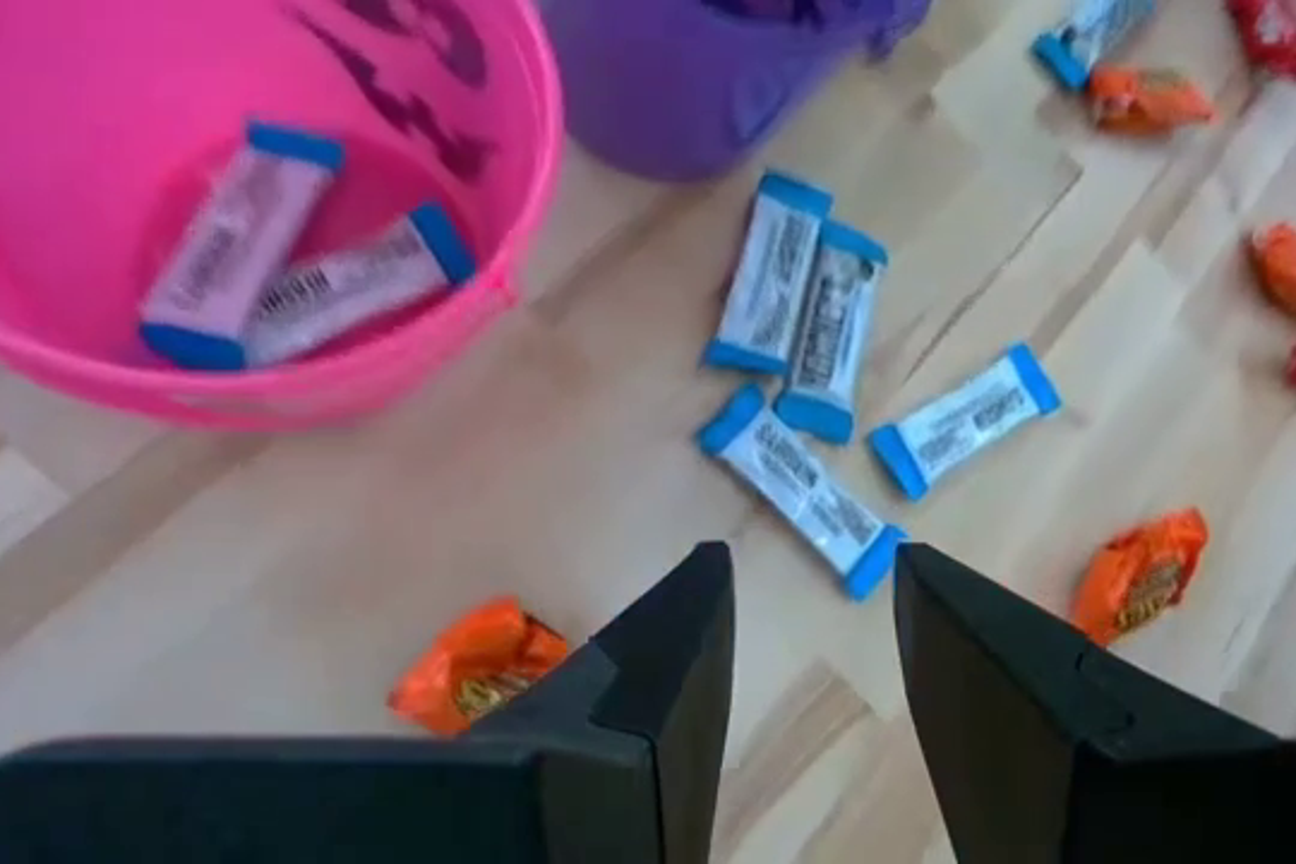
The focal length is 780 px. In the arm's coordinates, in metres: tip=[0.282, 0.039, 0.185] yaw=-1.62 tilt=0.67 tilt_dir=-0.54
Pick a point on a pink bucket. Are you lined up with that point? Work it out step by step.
Pink bucket: at (118, 85)
Going straight down, the gripper lands at: (594, 606)
Gap right in the image: about -0.151 m
Gap up in the image: about 0.147 m
Image right, in the arm's axes = (cos(yaw), sin(yaw)) = (cos(-1.62), sin(-1.62)) = (-0.049, -0.999)
Image up, in the arm's axes = (-sin(yaw), cos(yaw)) = (0.999, -0.049)
Move = gap right * image right + gap up * image up = -0.151 * (-0.049, -0.999) + 0.147 * (0.999, -0.049) = (0.154, 0.144) m
Goal = tip + move = (0.282, 0.039) + (0.154, 0.144) = (0.436, 0.183) m
Distance to move = sqrt(0.154^2 + 0.144^2) = 0.211 m
Lined up (within 0.02 m)? 0.211 >= 0.02, so no
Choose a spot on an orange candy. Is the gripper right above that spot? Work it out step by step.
Orange candy: at (495, 649)
Going straight down, the gripper lands at: (594, 606)
Gap right in the image: about -0.034 m
Gap up in the image: about -0.015 m
Image right, in the arm's axes = (cos(yaw), sin(yaw)) = (cos(-1.62), sin(-1.62)) = (-0.049, -0.999)
Image up, in the arm's axes = (-sin(yaw), cos(yaw)) = (0.999, -0.049)
Move = gap right * image right + gap up * image up = -0.034 * (-0.049, -0.999) + (-0.015) * (0.999, -0.049) = (-0.013, 0.035) m
Goal = tip + move = (0.282, 0.039) + (-0.013, 0.035) = (0.269, 0.074) m
Distance to move = sqrt((-0.013)^2 + 0.035^2) = 0.037 m
Lined up (within 0.02 m)? 0.037 >= 0.02, so no
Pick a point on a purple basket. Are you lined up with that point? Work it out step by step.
Purple basket: at (687, 80)
Going straight down, the gripper lands at: (594, 606)
Gap right in the image: about 0.009 m
Gap up in the image: about 0.161 m
Image right, in the arm's axes = (cos(yaw), sin(yaw)) = (cos(-1.62), sin(-1.62)) = (-0.049, -0.999)
Image up, in the arm's axes = (-sin(yaw), cos(yaw)) = (0.999, -0.049)
Move = gap right * image right + gap up * image up = 0.009 * (-0.049, -0.999) + 0.161 * (0.999, -0.049) = (0.160, -0.017) m
Goal = tip + move = (0.282, 0.039) + (0.160, -0.017) = (0.442, 0.022) m
Distance to move = sqrt(0.160^2 + (-0.017)^2) = 0.161 m
Lined up (within 0.02 m)? 0.161 >= 0.02, so no
